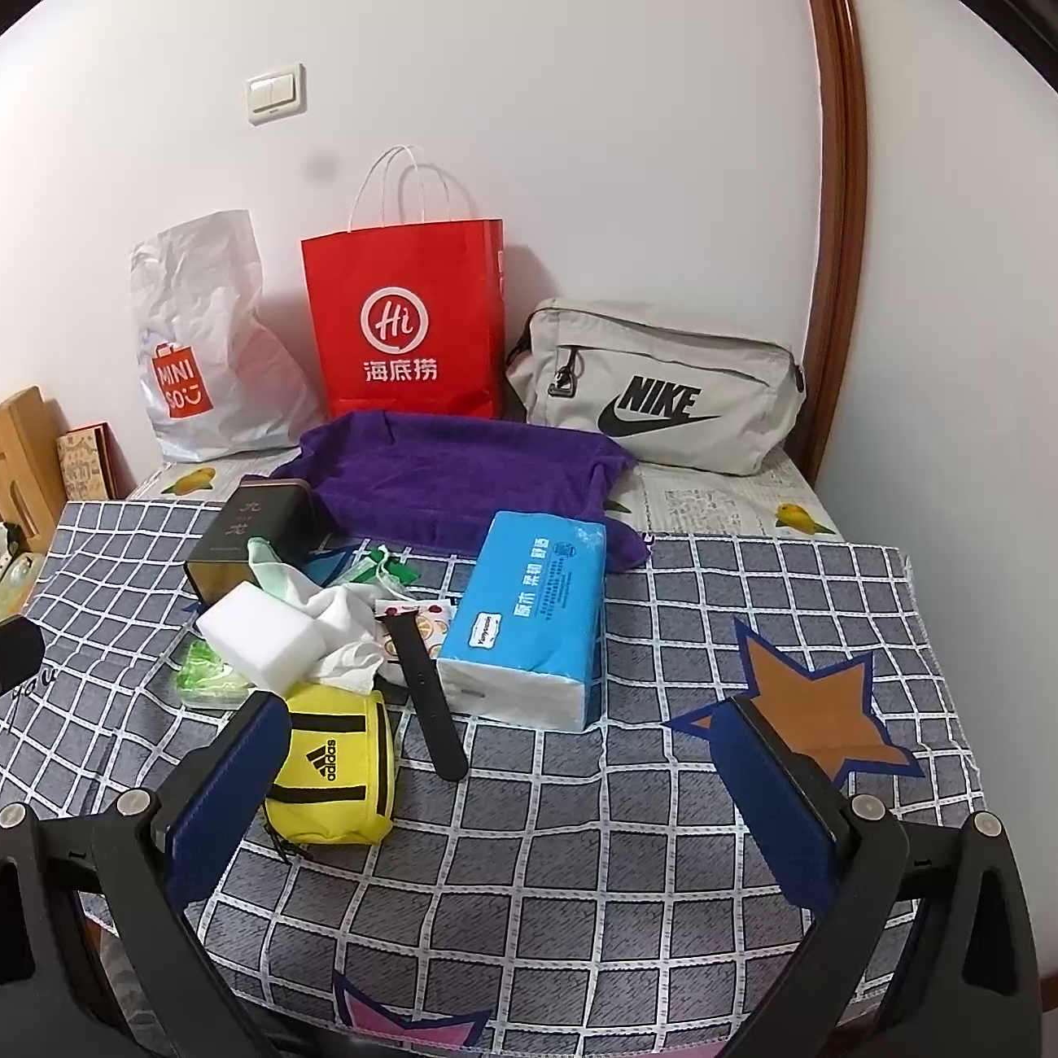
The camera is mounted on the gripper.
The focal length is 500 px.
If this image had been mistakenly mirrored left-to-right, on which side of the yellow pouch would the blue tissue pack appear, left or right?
left

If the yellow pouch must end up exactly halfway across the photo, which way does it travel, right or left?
right

